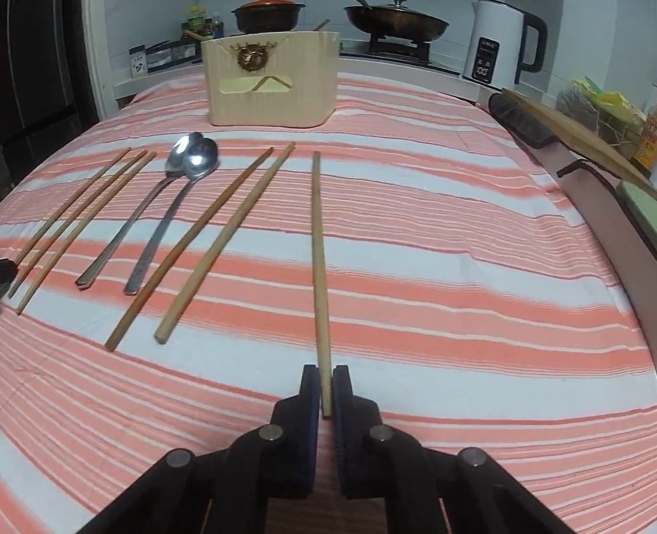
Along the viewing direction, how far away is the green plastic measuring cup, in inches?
not visible

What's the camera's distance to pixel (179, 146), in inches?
10.3 in

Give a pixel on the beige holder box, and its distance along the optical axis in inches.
(271, 89), 12.2 in

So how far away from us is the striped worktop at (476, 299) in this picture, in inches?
6.3 in

